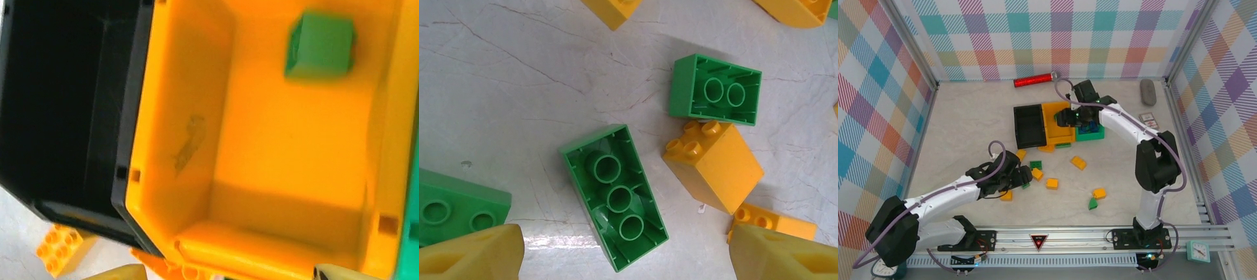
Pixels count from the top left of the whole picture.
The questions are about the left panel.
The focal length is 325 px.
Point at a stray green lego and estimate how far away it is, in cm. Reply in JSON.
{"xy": [320, 44], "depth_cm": 17.6}
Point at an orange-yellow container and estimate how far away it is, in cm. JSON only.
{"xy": [211, 125], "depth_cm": 21.4}
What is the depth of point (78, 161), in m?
0.269
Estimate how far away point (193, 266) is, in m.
0.198
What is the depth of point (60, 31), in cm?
23.8
